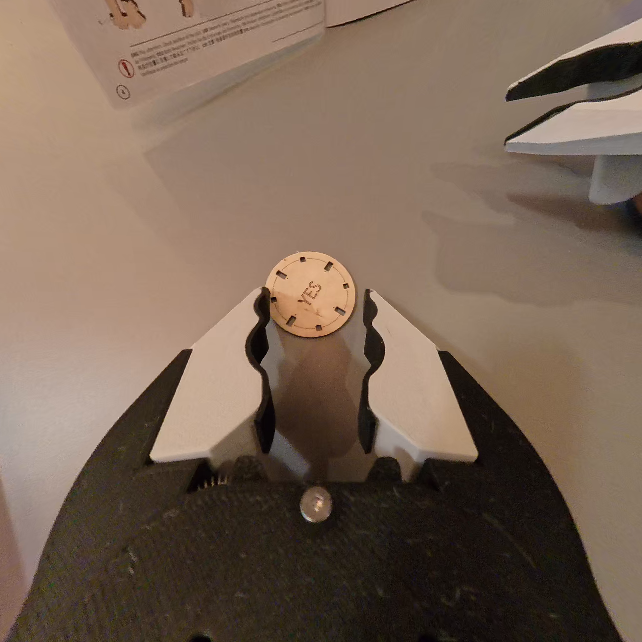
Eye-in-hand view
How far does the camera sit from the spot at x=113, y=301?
0.149 metres
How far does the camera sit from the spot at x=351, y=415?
0.145 metres
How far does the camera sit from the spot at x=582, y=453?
0.149 metres
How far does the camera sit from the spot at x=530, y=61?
0.228 metres
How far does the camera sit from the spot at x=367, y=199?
0.181 metres
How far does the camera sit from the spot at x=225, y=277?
0.159 metres
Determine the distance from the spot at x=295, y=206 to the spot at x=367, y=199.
0.049 metres
